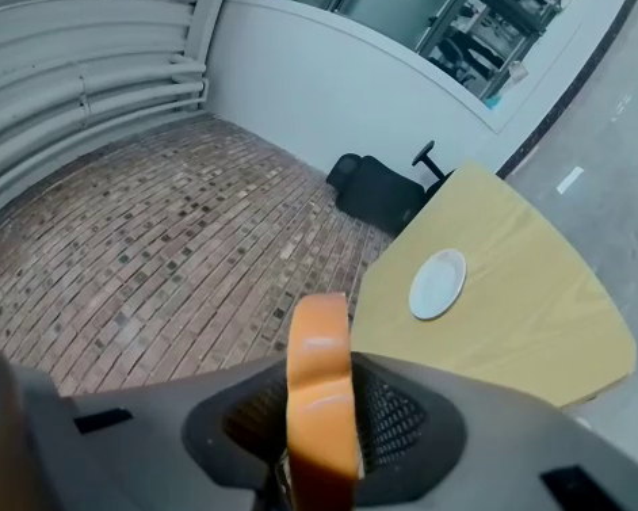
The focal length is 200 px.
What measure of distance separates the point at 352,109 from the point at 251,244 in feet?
4.153

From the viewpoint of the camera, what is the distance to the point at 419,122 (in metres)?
1.248

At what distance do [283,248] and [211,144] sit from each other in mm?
1088

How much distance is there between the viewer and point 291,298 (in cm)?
88.2

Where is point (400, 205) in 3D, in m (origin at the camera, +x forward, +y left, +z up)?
(1.415, -0.594, 0.370)

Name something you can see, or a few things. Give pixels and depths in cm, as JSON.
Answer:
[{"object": "plate", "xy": [438, 285], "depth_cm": 37.3}, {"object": "black office chair", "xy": [381, 191], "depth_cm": 143.4}]

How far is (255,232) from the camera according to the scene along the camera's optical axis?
1.023 meters

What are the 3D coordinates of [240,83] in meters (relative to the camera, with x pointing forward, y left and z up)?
(1.442, 0.704, 1.521)

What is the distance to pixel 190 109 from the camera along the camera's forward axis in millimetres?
1587

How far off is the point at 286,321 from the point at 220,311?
264 mm

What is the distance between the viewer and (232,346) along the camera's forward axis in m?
0.662

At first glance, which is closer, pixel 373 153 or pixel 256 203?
pixel 256 203

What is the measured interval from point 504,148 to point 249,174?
1874 mm

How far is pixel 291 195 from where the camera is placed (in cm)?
134.4

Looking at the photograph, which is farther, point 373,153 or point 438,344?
point 373,153

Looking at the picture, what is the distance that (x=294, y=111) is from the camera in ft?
4.922

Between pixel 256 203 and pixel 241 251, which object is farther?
pixel 256 203

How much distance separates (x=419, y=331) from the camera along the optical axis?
1.190ft
